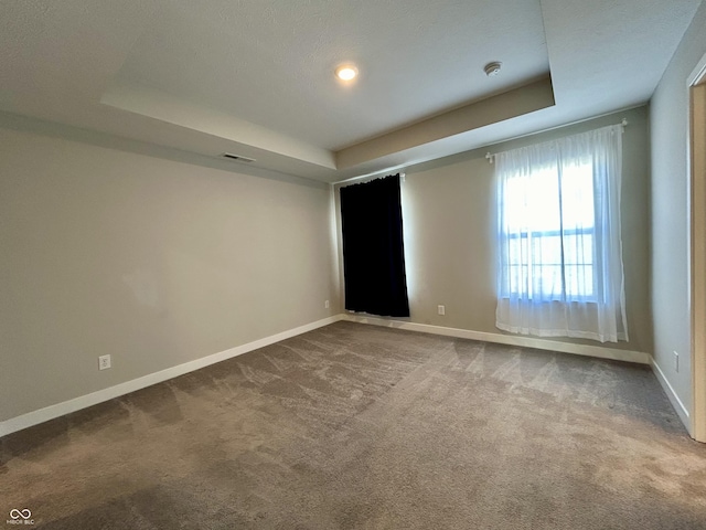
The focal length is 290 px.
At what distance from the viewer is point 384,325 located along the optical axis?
4551 millimetres

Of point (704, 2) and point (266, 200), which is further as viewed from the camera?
point (266, 200)

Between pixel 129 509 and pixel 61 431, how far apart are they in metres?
1.25

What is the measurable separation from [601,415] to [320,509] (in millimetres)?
1920

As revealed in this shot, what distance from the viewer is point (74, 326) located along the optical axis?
2.42 meters

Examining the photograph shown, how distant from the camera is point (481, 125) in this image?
282 centimetres

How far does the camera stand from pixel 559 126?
297cm

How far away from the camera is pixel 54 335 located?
233cm

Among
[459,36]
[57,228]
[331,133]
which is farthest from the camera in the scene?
[331,133]

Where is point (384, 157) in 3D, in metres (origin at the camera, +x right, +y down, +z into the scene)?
(0.39, -1.35, 3.64)

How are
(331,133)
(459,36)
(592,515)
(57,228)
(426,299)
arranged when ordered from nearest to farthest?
(592,515), (459,36), (57,228), (331,133), (426,299)

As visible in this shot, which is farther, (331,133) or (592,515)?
(331,133)

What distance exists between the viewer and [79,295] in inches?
96.6

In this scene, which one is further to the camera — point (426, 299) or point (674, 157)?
point (426, 299)

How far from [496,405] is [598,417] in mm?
606

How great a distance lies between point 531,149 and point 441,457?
10.0ft

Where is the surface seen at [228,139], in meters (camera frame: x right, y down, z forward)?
(-1.22, -1.23, 2.84)

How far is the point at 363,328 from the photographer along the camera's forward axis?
4.45 meters

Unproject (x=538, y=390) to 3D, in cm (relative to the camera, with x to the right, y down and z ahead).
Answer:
(148, 100, 231)

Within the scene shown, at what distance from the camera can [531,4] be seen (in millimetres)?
1663

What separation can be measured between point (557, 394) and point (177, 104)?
12.7ft

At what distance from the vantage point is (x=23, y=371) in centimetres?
219

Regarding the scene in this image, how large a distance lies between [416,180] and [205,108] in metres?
2.65
